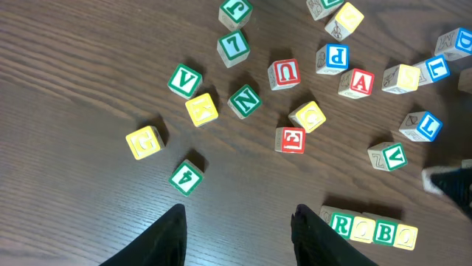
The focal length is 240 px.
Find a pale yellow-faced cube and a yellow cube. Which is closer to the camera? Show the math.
Pale yellow-faced cube: pixel (407, 232), depth ≈ 30.6 cm
Yellow cube: pixel (200, 106), depth ≈ 27.7 cm
Compare the depths: 27.7 < 30.6
Closer to the camera: yellow cube
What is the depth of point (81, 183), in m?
0.288
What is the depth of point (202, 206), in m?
0.305
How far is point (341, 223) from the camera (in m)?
0.296
